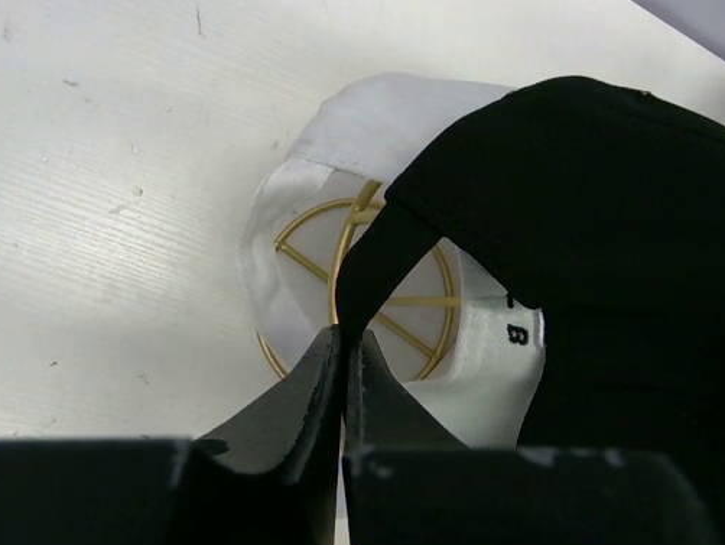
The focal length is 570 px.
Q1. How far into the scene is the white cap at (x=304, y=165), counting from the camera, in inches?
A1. around 7.2 inches

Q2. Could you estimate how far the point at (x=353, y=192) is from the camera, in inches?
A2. around 15.6 inches

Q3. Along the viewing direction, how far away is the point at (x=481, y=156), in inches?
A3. around 6.2 inches

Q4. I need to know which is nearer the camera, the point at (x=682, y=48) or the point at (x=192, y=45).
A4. the point at (x=192, y=45)

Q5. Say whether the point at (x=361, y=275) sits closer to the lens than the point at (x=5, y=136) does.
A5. yes

